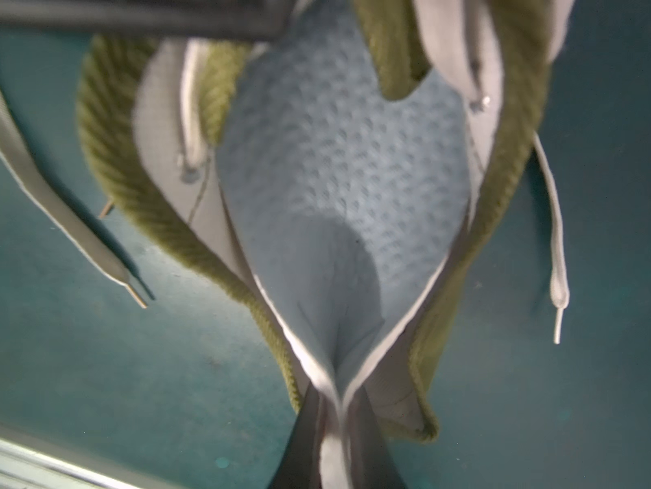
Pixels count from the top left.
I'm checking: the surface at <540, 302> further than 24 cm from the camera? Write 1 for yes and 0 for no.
0
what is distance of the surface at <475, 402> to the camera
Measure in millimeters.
Measured from the camera, the surface at <475, 402> is 192 mm away.
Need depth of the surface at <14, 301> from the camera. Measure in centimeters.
The surface at <14, 301> lies at roughly 18.9 cm from the camera.
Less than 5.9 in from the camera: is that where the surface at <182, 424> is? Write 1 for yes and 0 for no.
0
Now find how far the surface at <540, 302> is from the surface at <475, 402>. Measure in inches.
Between the surface at <475, 402> and the surface at <540, 302>, the distance is 3.1 in.
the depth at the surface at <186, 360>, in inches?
From the viewpoint of this photo, the surface at <186, 360> is 7.7 in away.
